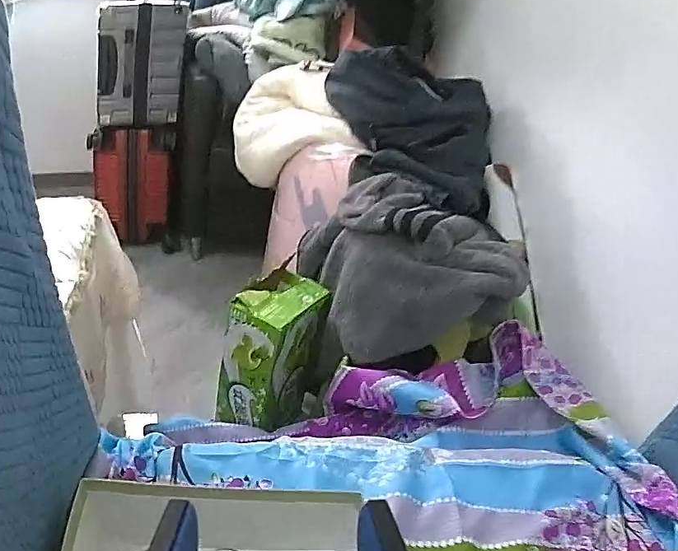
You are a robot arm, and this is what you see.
- front-most of the spot at 670,160, the striped cloth seen at 530,502: the striped cloth seen at 530,502
- the white box seen at 118,511 z-depth: 370 millimetres
- camera-to-spot at 465,7 distance: 1319 millimetres
- measured distance the white box seen at 118,511 to the striped cloth seen at 530,502: 480 millimetres
- the spot at 44,434 range from camera: 332 millimetres
- the spot at 24,102 vs the spot at 641,466 depth delta: 1172 millimetres
- depth order the spot at 269,392 vs the spot at 292,0 - farther: the spot at 292,0
